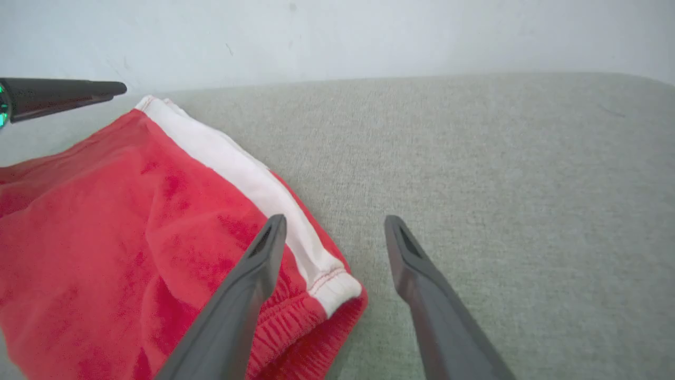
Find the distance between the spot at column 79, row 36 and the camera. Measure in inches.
I'd say 17.3 inches.
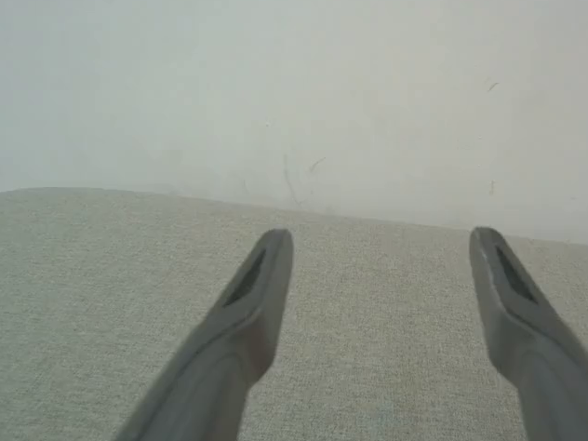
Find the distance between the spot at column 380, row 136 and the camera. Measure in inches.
I'd say 21.6 inches.
